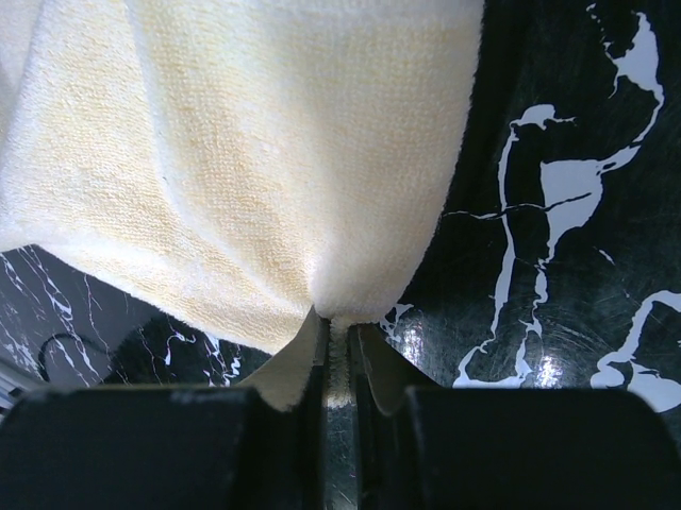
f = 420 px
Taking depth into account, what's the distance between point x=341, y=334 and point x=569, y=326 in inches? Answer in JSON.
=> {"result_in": 2.6}
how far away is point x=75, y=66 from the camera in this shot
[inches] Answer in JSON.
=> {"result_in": 5.5}
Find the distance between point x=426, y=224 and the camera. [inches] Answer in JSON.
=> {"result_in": 4.6}
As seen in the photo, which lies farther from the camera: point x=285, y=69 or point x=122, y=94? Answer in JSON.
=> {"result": "point x=122, y=94"}
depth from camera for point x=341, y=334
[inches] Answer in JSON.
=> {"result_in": 5.2}
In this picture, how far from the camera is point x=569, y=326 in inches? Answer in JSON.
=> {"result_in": 4.5}
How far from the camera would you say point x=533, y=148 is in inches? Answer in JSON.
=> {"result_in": 3.8}
